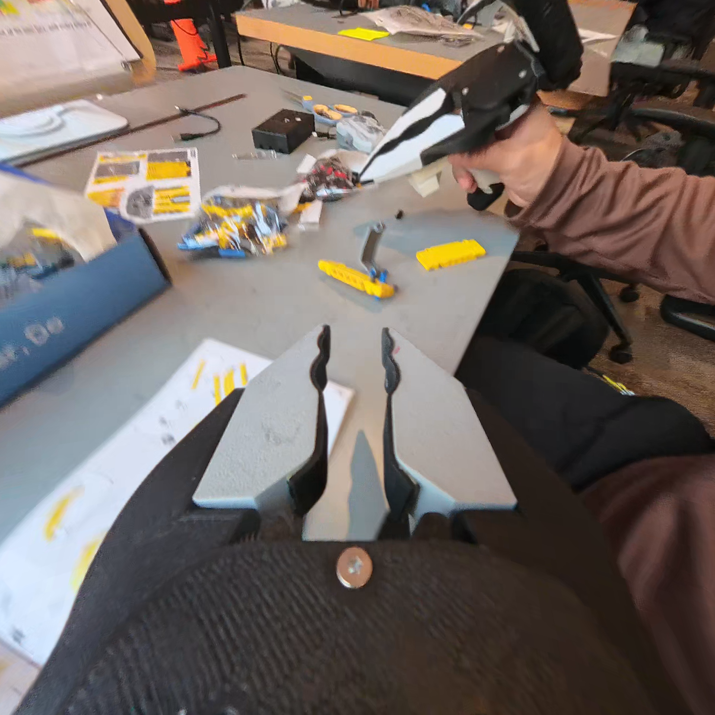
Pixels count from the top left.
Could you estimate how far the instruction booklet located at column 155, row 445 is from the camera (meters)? About 0.190 meters.
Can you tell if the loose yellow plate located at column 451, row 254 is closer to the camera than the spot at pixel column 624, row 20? Yes.
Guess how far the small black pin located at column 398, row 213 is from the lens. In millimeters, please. About 363 millimeters.
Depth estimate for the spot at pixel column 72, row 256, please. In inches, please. About 9.1 inches.
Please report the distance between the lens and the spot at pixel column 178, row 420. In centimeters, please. About 20.1 centimeters.
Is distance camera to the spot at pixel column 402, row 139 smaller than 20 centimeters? No.
